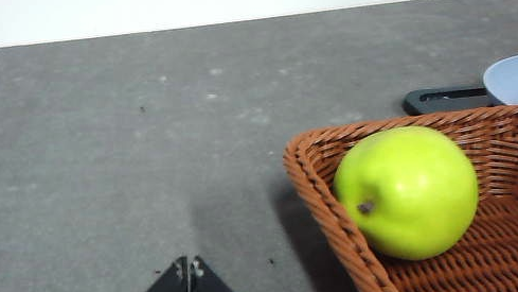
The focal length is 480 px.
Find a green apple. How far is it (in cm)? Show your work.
Location: (406, 181)
Endpoints: (372, 134), (449, 246)
Size in the image = √((449 - 372)² + (246 - 134)²) = 136 px
Physical size ≈ 7.0 cm
Distance = focal length · physical size / size in the image = 480 · 7.0 / 136 = 24.7 cm
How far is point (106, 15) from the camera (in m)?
0.699
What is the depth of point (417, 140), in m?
0.255
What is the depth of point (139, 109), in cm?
50.2
